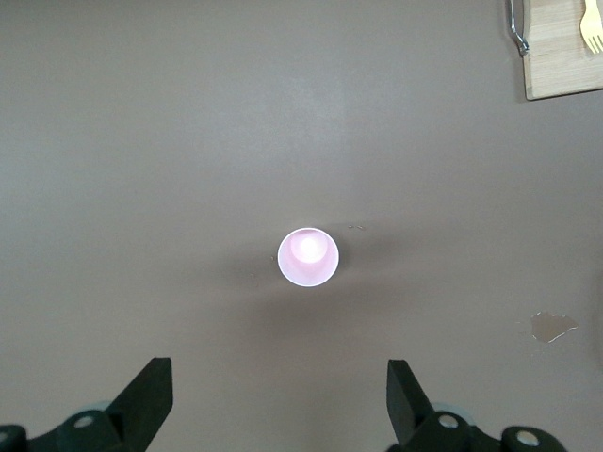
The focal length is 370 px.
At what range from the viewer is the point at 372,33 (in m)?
0.49

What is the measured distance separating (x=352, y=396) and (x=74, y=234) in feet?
1.62

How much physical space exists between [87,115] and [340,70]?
1.196 feet

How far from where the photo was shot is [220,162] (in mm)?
524

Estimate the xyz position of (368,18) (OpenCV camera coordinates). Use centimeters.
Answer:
(8.8, -28.8, 49.2)

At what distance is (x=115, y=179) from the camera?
20.84 inches

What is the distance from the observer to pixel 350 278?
1.796ft

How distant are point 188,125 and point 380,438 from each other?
56.8 centimetres

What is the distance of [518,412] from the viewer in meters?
0.58

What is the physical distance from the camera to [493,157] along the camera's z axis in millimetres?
518

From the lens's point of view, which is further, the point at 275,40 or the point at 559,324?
the point at 559,324

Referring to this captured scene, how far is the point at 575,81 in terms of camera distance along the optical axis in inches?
19.66

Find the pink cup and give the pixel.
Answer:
(308, 257)

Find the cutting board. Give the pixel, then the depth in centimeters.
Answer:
[565, 56], 49.5 centimeters

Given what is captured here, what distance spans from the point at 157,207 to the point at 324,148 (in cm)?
25.8

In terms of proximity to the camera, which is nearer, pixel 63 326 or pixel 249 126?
pixel 249 126

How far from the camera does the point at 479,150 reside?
51.7 centimetres

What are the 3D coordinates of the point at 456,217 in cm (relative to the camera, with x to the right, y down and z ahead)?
(22.2, -1.9, 53.2)
